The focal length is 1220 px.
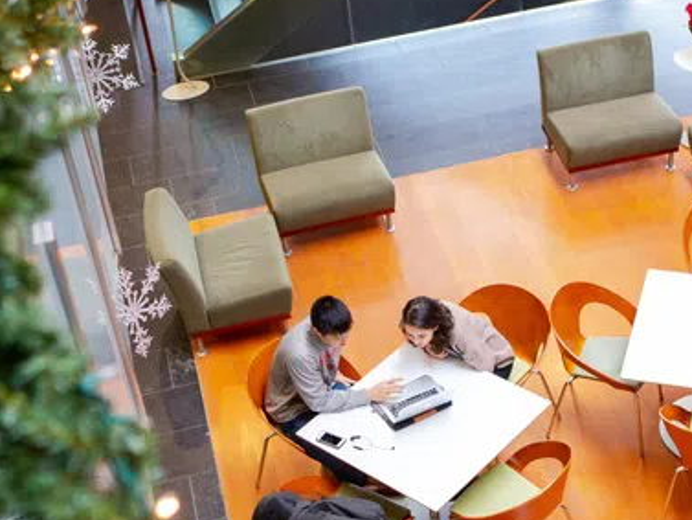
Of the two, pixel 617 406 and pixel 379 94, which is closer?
pixel 617 406

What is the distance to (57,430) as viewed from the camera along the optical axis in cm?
151

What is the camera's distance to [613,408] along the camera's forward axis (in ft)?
22.9

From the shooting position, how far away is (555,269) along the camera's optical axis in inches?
318

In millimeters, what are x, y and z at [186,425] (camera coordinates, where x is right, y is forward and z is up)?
(-943, 7251, -981)

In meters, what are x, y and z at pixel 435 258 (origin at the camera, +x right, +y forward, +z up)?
(0.62, 8.32, 0.01)

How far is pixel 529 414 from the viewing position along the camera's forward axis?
19.3 ft

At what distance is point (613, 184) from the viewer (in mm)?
8830

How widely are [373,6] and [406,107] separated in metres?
1.24

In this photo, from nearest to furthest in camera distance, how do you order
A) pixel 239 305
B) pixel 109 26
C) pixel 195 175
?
pixel 239 305 → pixel 195 175 → pixel 109 26

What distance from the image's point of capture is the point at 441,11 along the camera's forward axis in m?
11.1

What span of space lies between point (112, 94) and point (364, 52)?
2210mm

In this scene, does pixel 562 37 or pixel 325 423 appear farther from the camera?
pixel 562 37

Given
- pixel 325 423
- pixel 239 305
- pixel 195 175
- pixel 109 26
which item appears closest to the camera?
pixel 325 423

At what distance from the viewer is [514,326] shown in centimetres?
689

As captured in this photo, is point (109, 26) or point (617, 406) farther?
point (109, 26)

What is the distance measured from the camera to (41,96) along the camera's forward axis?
2.03 metres

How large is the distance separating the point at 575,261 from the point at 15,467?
271 inches

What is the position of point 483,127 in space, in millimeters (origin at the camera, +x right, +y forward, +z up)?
(1097, 9706, 1049)

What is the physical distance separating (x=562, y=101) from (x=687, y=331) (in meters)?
3.11

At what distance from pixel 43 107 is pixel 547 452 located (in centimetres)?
447

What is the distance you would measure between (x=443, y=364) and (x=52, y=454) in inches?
189

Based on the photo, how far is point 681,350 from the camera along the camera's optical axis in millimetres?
6246
